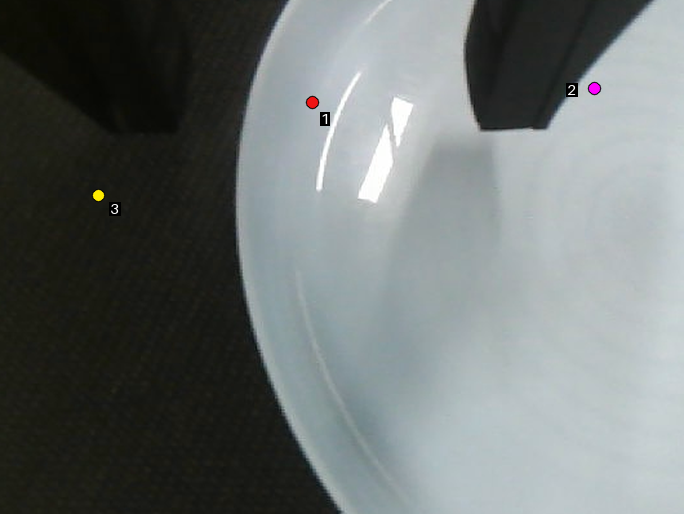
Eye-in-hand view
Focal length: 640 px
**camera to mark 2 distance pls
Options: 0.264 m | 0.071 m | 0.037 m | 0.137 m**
0.137 m

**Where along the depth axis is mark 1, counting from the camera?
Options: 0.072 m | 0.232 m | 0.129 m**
0.129 m

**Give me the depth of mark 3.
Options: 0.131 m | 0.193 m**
0.131 m

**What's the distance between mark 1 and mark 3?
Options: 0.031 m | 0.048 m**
0.048 m

